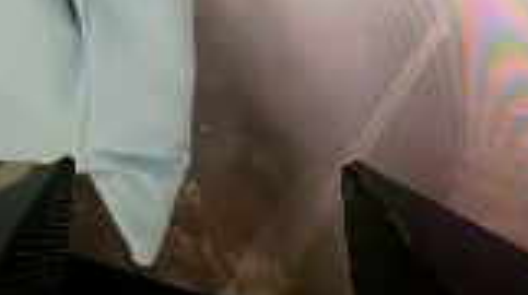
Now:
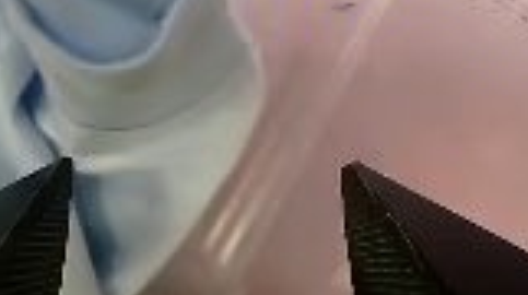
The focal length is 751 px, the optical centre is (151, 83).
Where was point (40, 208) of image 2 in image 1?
on the gripper
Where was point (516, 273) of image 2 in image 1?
on the gripper
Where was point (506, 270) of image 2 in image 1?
on the gripper
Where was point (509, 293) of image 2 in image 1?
on the gripper
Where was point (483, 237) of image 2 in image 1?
on the gripper
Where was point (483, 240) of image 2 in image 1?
on the gripper
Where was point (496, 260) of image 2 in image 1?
on the gripper
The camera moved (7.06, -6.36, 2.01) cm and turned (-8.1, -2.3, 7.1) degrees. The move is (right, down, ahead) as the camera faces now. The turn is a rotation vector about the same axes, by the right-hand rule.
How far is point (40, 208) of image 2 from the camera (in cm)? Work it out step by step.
Same point in image 1: it moves with the camera, so can't triangulate
Depth by eye ≈ 15.0 cm
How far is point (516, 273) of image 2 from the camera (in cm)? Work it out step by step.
Same point in image 1: it moves with the camera, so can't triangulate
Depth by eye ≈ 11.6 cm
